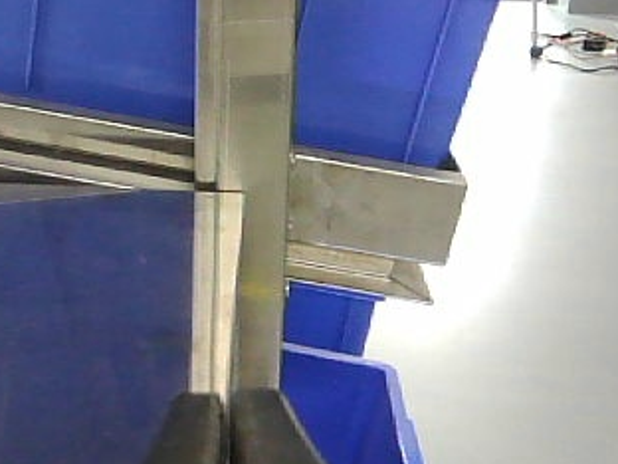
which farther the point at column 82, row 30 vs the point at column 506, row 312: the point at column 506, row 312
sensor-to-point at column 405, row 441 distance: 116.7 cm
the point at column 482, row 24 depth estimate: 72.5 cm
est. distance the point at column 82, row 30 to the point at column 331, row 227: 23.7 cm
direct distance the point at column 405, row 441–the point at column 0, row 383: 80.0 cm
estimated depth of the point at column 331, row 227: 74.1 cm
the point at column 0, row 383 z distance from camera: 42.7 cm
